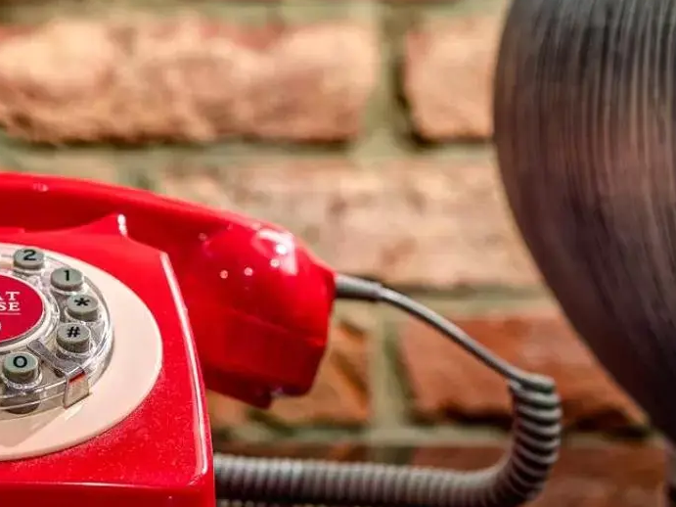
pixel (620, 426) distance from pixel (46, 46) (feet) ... 1.1
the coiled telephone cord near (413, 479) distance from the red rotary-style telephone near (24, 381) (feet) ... 0.7
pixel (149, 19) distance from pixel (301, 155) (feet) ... 0.3
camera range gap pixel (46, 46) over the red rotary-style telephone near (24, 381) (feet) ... 1.4
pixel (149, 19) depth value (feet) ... 4.2
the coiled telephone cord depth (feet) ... 3.3
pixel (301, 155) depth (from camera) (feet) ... 4.2
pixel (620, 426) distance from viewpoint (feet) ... 4.3
